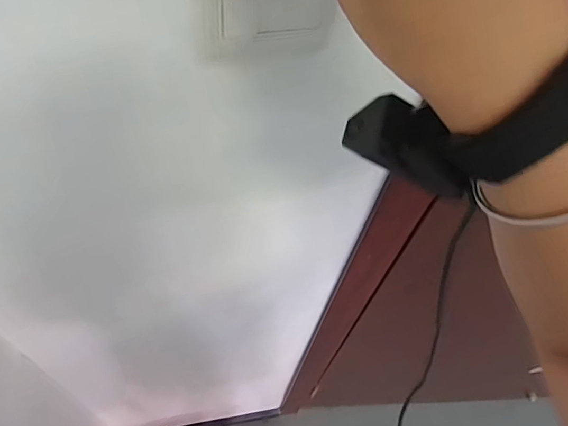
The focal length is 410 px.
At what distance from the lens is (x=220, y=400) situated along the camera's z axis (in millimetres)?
1002

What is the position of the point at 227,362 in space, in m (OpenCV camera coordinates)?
(-0.115, 0.291, 0.780)

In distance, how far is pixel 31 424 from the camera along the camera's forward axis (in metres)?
0.522

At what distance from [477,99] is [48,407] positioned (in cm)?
69.4

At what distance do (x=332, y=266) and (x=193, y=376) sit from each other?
17.24 inches

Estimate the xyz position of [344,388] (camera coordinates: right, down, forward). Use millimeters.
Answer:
(167, 518, 1216)

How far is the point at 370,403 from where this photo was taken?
3.954ft

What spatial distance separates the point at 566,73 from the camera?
149 mm

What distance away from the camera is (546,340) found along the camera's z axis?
0.264 m

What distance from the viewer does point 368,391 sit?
120.0cm

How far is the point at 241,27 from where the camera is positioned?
10.01 inches

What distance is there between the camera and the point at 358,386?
1.206m

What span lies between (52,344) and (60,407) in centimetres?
13.7

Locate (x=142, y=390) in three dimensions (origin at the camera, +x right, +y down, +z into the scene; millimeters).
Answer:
(-295, 366, 806)

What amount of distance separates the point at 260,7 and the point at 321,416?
123.8 centimetres

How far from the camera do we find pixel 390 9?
0.150m
